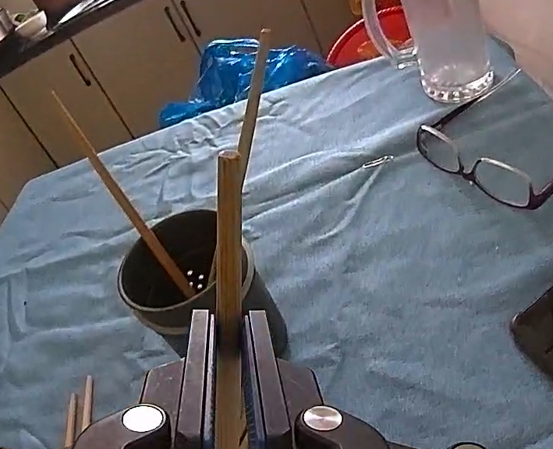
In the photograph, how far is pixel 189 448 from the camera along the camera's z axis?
0.073 metres

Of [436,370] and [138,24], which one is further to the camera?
[138,24]

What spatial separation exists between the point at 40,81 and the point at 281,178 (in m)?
1.380

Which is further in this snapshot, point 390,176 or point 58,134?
point 58,134

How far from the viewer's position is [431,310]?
1.014ft

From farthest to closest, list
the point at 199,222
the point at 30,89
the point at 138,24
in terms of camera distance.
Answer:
the point at 30,89, the point at 138,24, the point at 199,222

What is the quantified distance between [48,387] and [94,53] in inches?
52.81

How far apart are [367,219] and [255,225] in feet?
0.338

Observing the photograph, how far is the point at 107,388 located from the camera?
350 mm

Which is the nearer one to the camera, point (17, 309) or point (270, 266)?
point (270, 266)

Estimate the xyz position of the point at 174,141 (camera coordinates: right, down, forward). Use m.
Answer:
(-0.131, -0.107, 0.600)

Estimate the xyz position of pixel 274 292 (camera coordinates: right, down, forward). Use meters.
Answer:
(-0.001, 0.053, 0.369)

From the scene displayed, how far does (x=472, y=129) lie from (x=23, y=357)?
478 mm

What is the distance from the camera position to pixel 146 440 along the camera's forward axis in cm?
7.2

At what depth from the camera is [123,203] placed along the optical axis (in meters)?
0.298

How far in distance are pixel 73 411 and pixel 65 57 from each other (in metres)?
1.414

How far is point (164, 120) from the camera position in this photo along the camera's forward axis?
89.5 cm

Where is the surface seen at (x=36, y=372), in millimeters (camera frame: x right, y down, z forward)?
(-215, 139, 383)

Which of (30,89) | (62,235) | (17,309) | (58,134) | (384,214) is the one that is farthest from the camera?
(58,134)

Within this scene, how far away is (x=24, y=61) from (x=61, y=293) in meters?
1.325

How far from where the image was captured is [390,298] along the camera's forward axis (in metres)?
0.328

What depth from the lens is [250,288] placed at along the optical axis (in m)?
0.280

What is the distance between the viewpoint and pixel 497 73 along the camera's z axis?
1.517 ft
